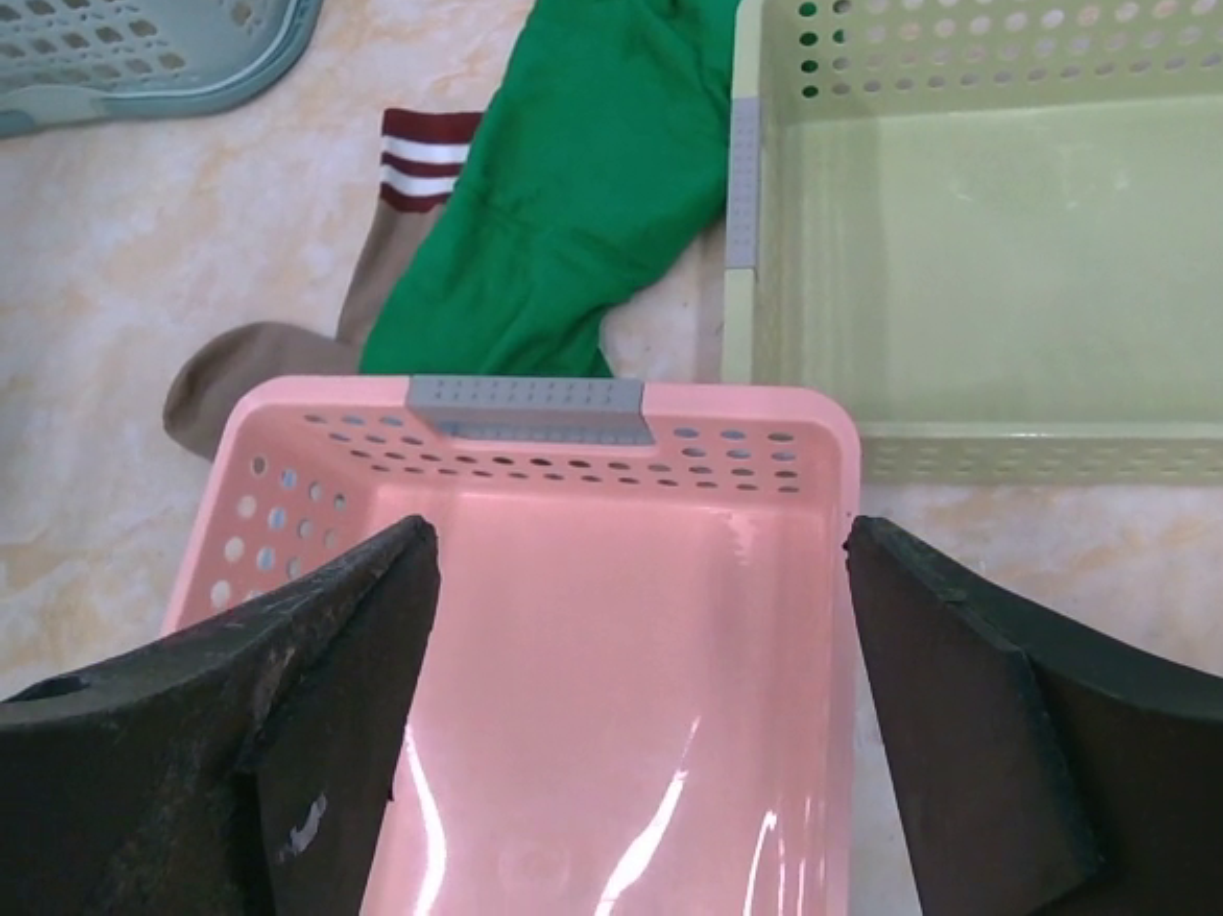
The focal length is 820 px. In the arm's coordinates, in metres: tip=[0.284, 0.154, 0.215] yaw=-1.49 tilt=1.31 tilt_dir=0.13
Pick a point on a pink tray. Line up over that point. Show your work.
Pink tray: at (629, 743)
Spot straight below the gripper: (747, 664)
Gap right in the image ≈ -0.045 m
Gap up in the image ≈ -0.026 m
Image right, in the arm's axes = (cos(yaw), sin(yaw)) = (cos(-1.49), sin(-1.49)) = (0.081, -0.997)
Image up, in the arm's axes = (-sin(yaw), cos(yaw)) = (0.997, 0.081)
Move = gap right × image right + gap up × image up = -0.045 × (0.081, -0.997) + (-0.026) × (0.997, 0.081) = (-0.030, 0.043) m
Goal = tip + move = (0.284, 0.154) + (-0.030, 0.043) = (0.254, 0.197) m
Length of the move = √((-0.030)² + 0.043²) = 0.052 m
Lined up to begin with (within 0.02 m)? 0.052 ≥ 0.02, so no
